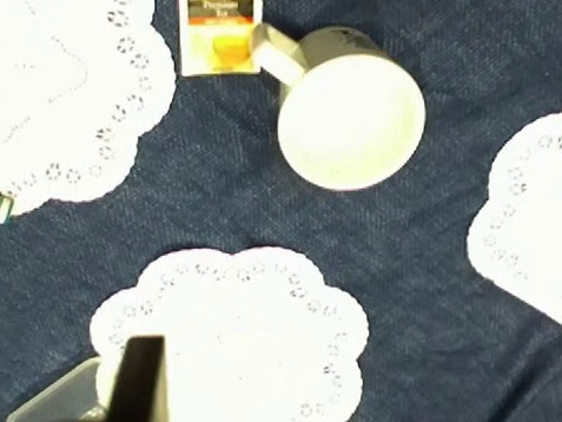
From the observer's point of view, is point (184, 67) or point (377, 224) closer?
point (184, 67)

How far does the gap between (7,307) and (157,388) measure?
626 millimetres

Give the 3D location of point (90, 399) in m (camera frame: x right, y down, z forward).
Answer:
(-0.174, 0.171, 0.770)

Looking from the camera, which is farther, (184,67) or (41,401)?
(41,401)

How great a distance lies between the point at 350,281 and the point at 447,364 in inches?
5.64

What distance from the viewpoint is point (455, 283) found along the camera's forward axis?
770 millimetres

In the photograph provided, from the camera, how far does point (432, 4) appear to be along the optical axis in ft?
2.102

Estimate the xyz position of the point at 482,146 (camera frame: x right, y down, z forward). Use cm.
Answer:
(15.9, -5.0, 70.3)

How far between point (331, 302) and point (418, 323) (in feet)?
0.286

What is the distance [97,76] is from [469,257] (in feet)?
1.152

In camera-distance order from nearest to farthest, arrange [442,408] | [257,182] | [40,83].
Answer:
[40,83], [257,182], [442,408]

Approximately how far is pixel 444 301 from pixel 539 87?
0.673ft

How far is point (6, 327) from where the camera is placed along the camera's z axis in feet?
2.394

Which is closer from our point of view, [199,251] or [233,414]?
[199,251]

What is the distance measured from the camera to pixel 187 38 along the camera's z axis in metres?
0.624

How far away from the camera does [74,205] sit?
2.232 feet

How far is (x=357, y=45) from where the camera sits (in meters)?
0.597

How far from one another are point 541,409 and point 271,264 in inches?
13.06

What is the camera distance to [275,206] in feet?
2.320

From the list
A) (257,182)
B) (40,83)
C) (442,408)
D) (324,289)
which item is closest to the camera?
(40,83)

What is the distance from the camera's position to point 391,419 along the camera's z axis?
2.782 ft

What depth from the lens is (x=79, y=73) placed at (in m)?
0.623

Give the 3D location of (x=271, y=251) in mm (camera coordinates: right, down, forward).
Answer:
(-9, 35, 729)
